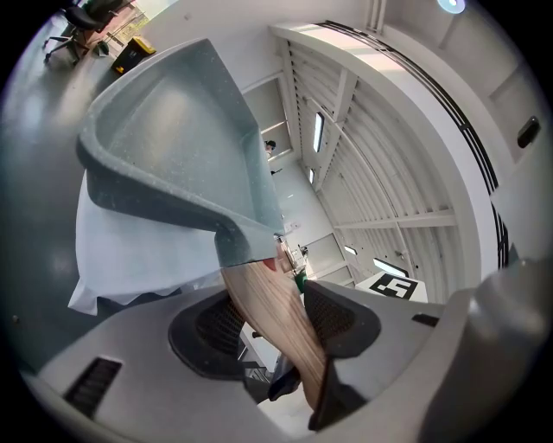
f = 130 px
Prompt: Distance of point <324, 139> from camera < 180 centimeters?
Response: No.

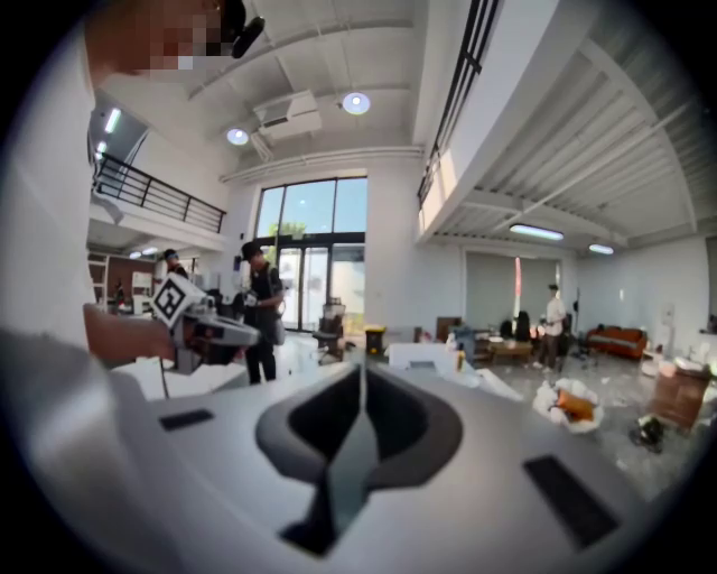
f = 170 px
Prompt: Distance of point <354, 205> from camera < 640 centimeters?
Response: Yes.

